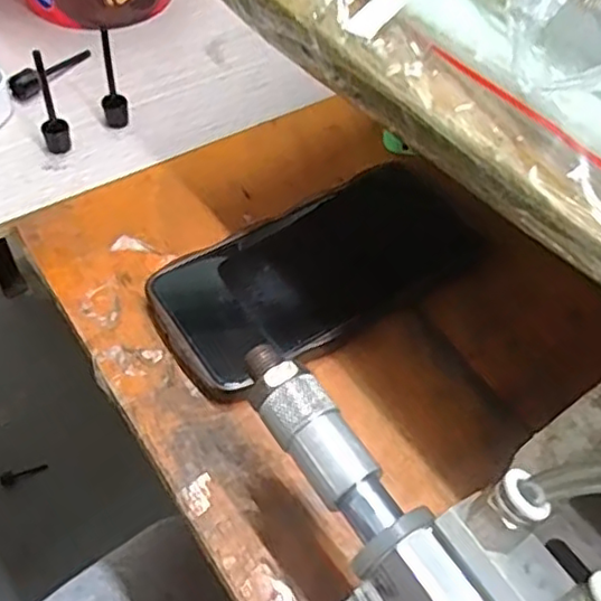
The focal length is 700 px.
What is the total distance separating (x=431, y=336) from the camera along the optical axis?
0.338 metres

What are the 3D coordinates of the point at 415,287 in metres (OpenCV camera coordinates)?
(0.057, -0.007, 0.348)

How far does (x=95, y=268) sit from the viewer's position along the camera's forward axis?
35.6 centimetres

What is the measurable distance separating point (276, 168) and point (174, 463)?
18.6 cm

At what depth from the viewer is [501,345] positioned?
343mm

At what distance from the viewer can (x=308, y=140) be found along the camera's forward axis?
1.398 ft

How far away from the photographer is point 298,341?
1.065ft

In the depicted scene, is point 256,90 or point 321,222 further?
point 256,90

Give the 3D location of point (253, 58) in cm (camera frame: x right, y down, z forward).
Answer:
(-3.2, -16.6, 47.8)

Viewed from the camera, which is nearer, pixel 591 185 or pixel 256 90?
pixel 591 185

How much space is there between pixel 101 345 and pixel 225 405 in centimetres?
6.7

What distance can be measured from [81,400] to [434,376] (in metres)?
0.864

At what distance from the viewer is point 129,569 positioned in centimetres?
44.9

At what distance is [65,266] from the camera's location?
1.167 feet

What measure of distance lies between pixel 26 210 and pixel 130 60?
0.153 m

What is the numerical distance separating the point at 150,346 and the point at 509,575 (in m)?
0.198

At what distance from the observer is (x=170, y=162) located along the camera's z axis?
0.411m

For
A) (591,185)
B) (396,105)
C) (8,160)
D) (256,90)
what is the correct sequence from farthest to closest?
(256,90) → (8,160) → (396,105) → (591,185)

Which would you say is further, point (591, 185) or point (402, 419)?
point (402, 419)

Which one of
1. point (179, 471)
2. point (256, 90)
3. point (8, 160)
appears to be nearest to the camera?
point (179, 471)

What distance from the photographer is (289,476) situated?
0.298 meters

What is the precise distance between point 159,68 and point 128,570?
1.078 ft

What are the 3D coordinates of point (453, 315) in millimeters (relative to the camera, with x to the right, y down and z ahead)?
(76, 7, 346)
